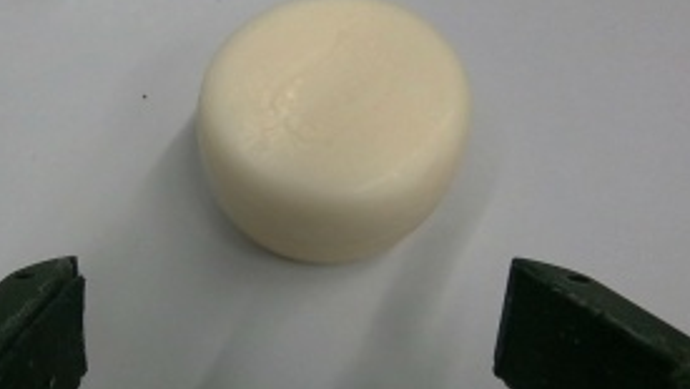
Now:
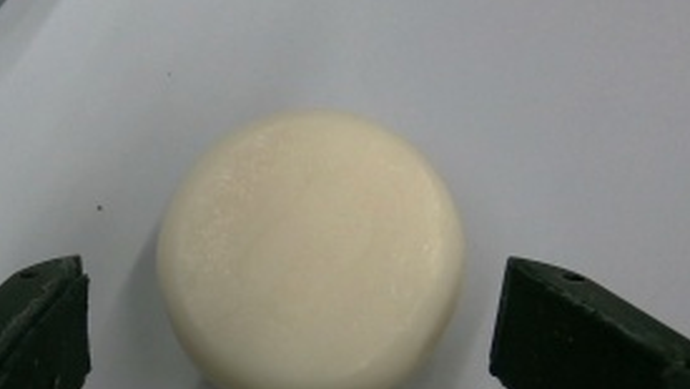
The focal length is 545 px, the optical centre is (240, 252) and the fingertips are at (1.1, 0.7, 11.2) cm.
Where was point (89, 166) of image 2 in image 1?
[138, 64]
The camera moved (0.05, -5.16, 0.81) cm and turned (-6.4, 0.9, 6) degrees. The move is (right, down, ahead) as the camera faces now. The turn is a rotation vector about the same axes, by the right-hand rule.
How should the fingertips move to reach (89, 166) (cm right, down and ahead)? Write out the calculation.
In image 1: (138, 64)
Lens distortion: small
With the camera's turn undone = (138, 64) rotated by (6.4, -0.9, -6) degrees = (101, 5)
Parallax in y = 5 − 166 = -161 px
Pixels from centre = 5 − 252 = -247 px
Depth = (focal length × move down − pixels from centre × move ahead) / parallax = (545 × (-5.16) − (-247) × 0.81) / (-161) = (-2812.2 − (-200.07)) / (-161) = -2612.13 / (-161) = 16.2 cm
Right of the camera = (x − centre x) × depth / focal length = (89 − 240) × 16.2 / 545 = -4.5 cm
Down from the camera = (y − centre y) × depth / focal length = (166 − 252) × 16.2 / 545 = -2.6 cm
Offset = (right, down, depth) − fingertips = (-4.5, -2.6, 16.2) − (1.1, 0.7, 11.2) = (-5.6, -3.3, 5.0) cm
Would the fingertips close on that exact spot? no
